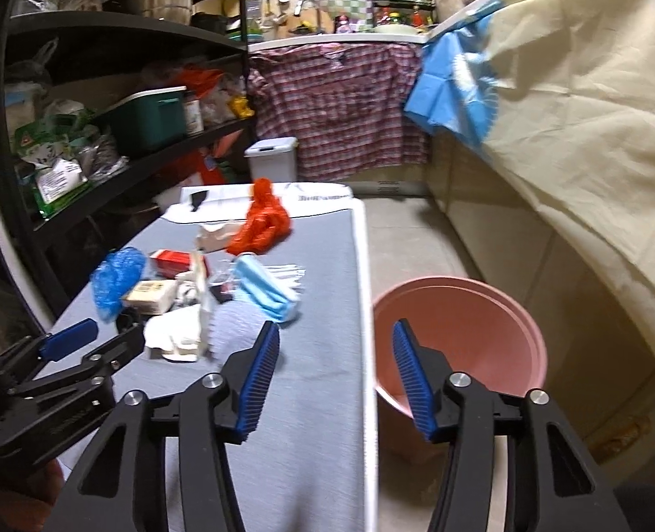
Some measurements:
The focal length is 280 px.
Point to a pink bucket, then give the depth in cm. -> x=463, y=339, 42.8 cm
